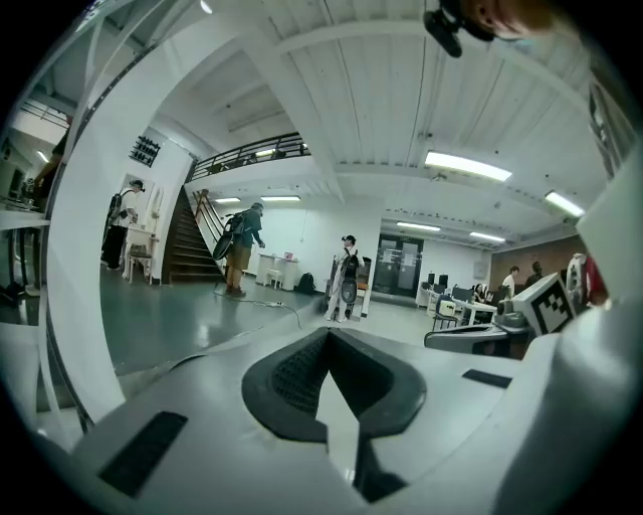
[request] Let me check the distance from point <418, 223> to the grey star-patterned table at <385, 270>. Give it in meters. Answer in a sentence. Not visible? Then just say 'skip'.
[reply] skip
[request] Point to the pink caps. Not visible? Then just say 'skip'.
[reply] skip
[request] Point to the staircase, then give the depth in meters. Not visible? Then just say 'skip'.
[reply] <185, 247>, 2.50 metres
